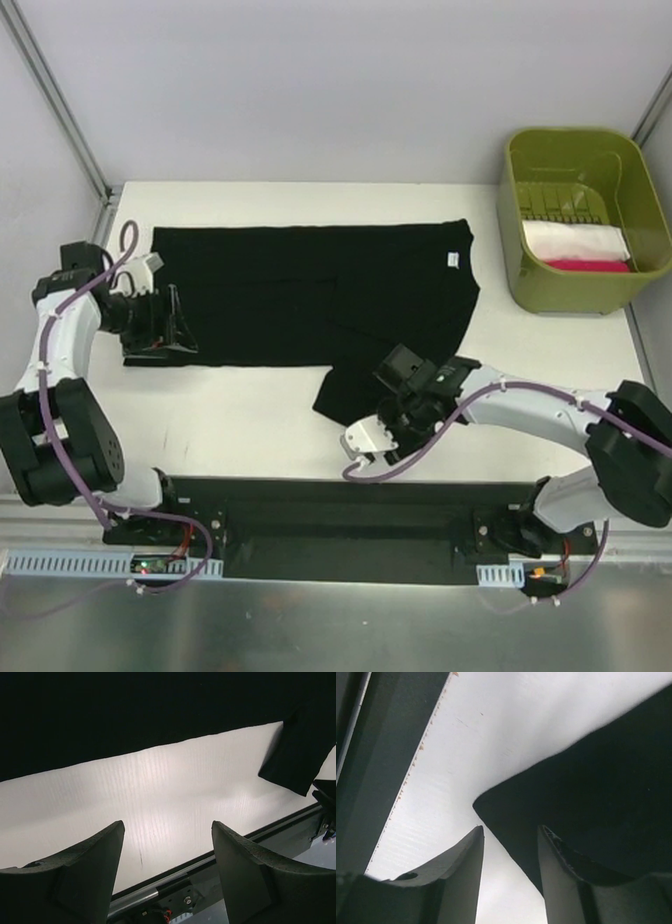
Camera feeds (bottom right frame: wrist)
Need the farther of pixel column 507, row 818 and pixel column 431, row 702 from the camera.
For pixel column 507, row 818 versus pixel column 431, row 702, the deeper object is pixel column 507, row 818.
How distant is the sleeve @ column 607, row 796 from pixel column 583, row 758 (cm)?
A straight line from pixel column 583, row 758 to the sleeve @ column 607, row 796 would be 3.6 centimetres long.
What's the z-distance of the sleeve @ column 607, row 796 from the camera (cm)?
The range from the camera to the sleeve @ column 607, row 796 is 16.0 centimetres.
